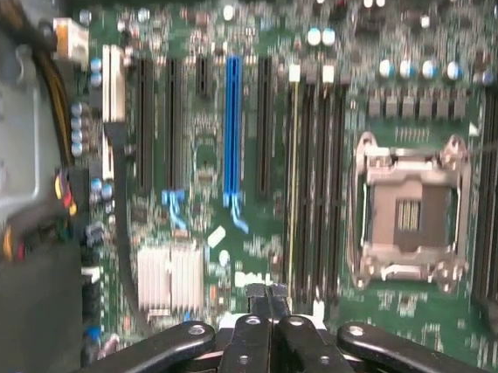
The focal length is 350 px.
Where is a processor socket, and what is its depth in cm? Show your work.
Position in the image: (409, 193)
Endpoints: (406, 280), (411, 150)
Size in pixels = √((411 − 406)² + (280 − 150)²) = 130 px
Physical size ≈ 8.5 cm
Depth = focal length × physical size ÷ size in pixels = 350 × 8.5 ÷ 130 = 22.9 cm
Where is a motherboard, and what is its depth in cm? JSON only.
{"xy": [307, 131], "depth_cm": 22.6}
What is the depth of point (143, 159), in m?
0.230
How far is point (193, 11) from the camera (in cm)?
23.1
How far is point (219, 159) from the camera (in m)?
0.236
